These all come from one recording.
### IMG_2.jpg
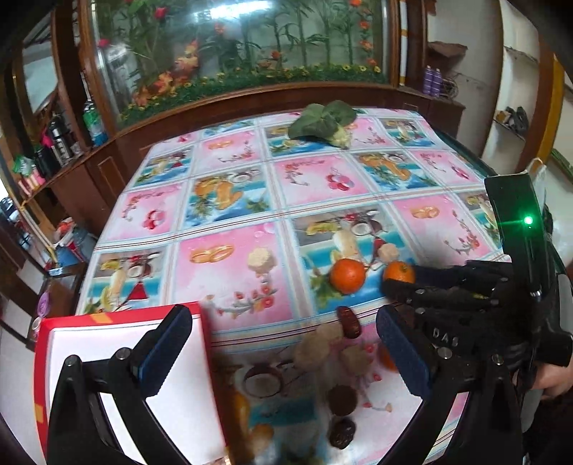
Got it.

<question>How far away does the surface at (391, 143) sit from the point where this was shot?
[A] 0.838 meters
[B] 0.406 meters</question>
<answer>[B] 0.406 meters</answer>
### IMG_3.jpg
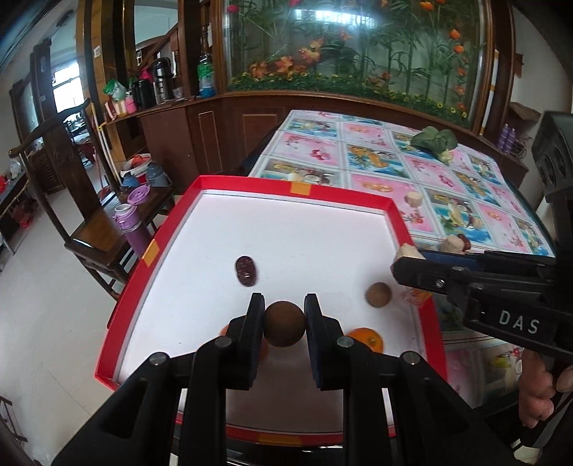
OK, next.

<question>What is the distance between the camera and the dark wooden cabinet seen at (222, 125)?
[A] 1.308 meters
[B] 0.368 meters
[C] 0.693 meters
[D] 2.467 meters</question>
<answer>[A] 1.308 meters</answer>
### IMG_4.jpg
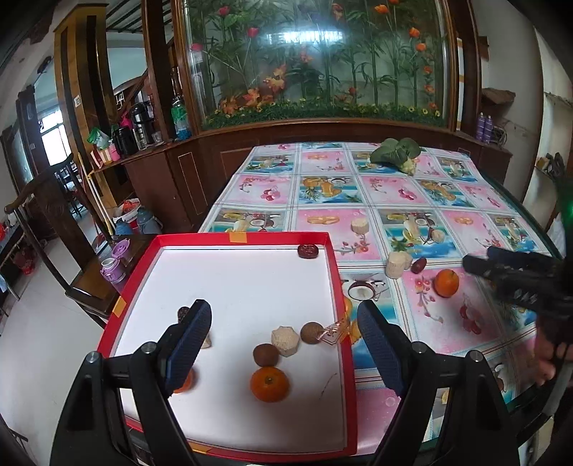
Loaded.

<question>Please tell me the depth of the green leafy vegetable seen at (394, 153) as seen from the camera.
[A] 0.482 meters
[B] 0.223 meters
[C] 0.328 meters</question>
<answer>[A] 0.482 meters</answer>
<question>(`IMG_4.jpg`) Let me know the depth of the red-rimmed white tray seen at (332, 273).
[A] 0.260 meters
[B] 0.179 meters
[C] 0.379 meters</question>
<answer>[A] 0.260 meters</answer>
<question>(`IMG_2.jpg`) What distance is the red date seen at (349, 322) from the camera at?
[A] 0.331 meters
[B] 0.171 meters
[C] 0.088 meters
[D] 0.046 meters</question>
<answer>[B] 0.171 meters</answer>
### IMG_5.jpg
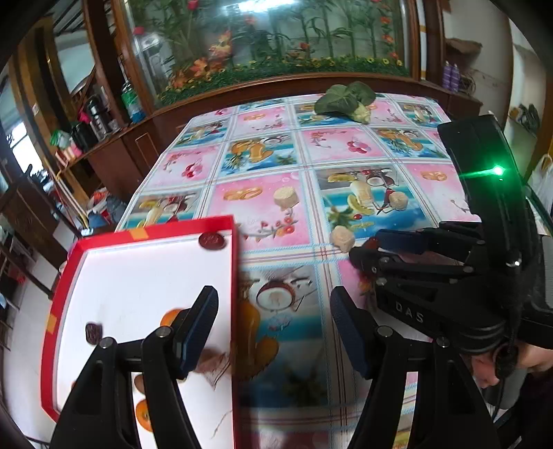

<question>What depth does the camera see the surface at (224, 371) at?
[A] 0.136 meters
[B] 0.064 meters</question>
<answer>[A] 0.136 meters</answer>
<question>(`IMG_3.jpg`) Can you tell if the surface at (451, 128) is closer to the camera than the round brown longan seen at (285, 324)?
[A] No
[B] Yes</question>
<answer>[A] No</answer>
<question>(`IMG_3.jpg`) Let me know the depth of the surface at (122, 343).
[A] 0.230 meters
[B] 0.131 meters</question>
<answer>[B] 0.131 meters</answer>
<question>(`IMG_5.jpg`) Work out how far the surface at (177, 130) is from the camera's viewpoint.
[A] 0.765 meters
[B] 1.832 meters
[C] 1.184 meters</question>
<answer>[C] 1.184 meters</answer>
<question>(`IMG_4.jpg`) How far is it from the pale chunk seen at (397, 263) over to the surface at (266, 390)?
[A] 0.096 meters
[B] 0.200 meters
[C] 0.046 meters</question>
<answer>[B] 0.200 meters</answer>
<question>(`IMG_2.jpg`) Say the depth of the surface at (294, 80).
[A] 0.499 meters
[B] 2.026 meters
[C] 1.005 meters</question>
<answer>[C] 1.005 meters</answer>
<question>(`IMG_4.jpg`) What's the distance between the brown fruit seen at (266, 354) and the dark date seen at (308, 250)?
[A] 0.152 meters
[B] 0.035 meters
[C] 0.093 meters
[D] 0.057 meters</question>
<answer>[A] 0.152 meters</answer>
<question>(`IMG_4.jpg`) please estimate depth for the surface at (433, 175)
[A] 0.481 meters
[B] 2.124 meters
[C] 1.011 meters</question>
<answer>[A] 0.481 meters</answer>
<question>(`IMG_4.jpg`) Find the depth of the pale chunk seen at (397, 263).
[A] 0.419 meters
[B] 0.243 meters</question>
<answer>[B] 0.243 meters</answer>
